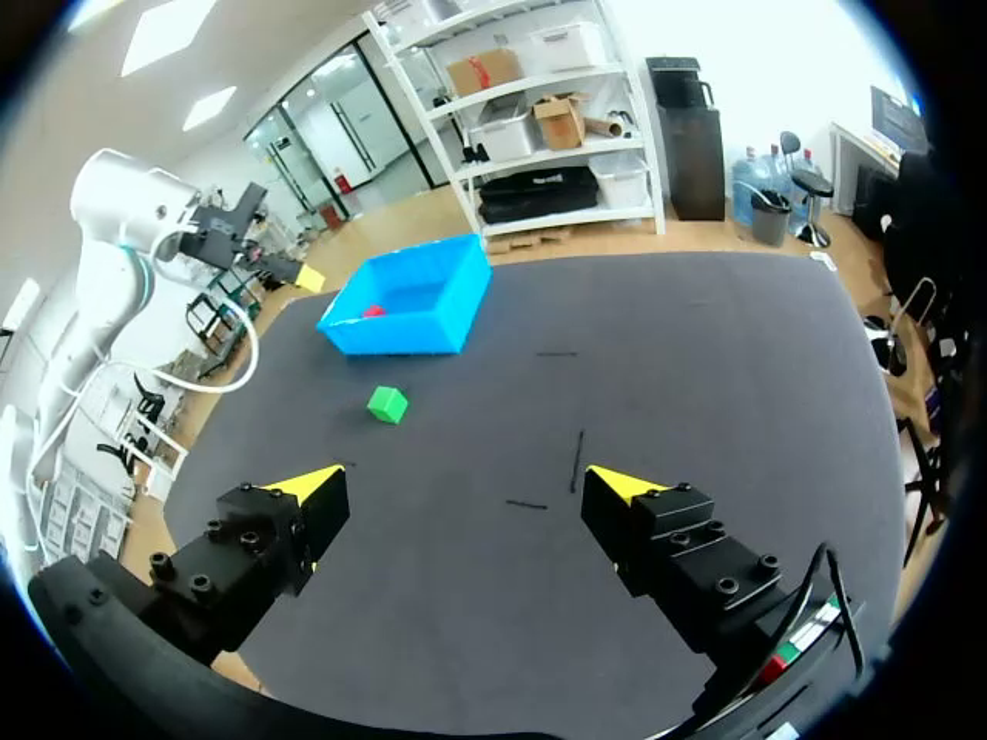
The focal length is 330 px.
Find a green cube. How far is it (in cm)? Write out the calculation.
Position in the image: (387, 404)
Opposite edges: (370, 395), (405, 412)
Apparent size = sqrt((405 - 370)**2 + (412 - 395)**2) = 39 px
Actual size ~ 4.6 cm
Distance from the camera = focal length * actual size / apparent size = 330 * 4.6 / 39 = 38.9 cm
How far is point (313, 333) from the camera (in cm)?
60.7
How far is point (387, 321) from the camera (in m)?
0.386
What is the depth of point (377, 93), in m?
2.641
